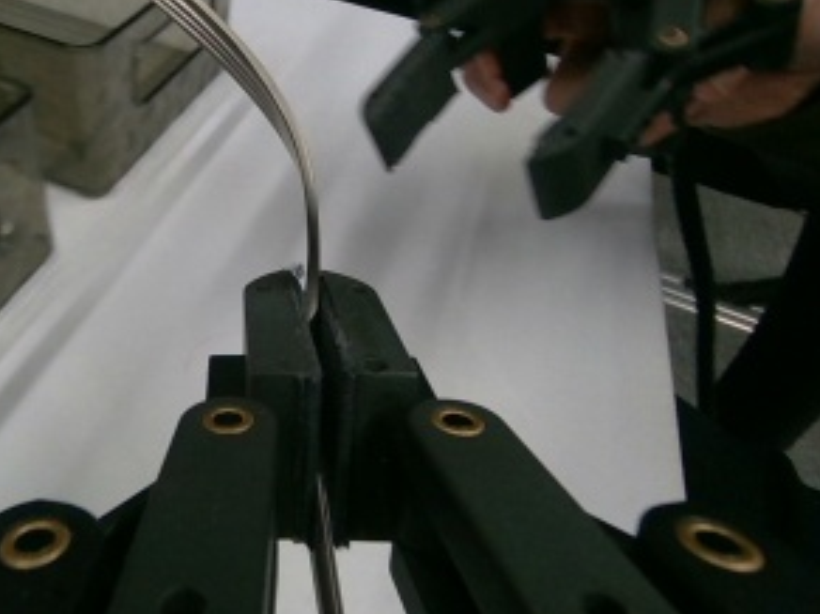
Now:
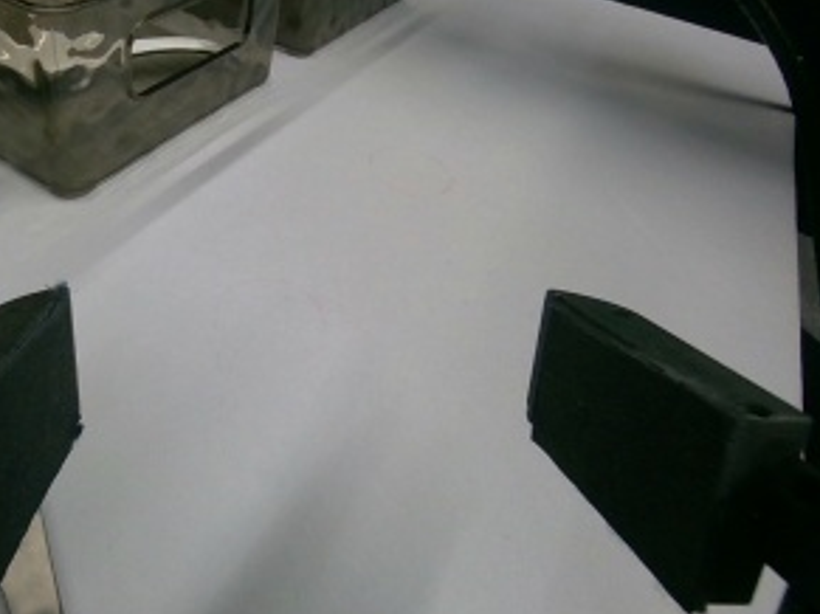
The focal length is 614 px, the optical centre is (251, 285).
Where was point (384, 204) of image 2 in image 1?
hidden
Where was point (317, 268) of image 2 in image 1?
hidden
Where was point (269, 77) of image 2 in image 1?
[59, 236]
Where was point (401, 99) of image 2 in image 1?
[227, 238]
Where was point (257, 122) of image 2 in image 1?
[43, 325]
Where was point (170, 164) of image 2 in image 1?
out of view
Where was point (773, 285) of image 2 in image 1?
[658, 443]
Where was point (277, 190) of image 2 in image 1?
[69, 447]
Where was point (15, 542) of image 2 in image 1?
on the gripper
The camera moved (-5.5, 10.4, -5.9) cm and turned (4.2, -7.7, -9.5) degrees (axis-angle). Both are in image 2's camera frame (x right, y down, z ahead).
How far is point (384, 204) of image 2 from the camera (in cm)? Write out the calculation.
Match in image 1: hidden, so can't triangulate
Estimated depth ≈ 27.3 cm
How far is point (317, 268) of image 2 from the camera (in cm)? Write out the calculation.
Match in image 1: hidden, so can't triangulate
Estimated depth ≈ 23.8 cm
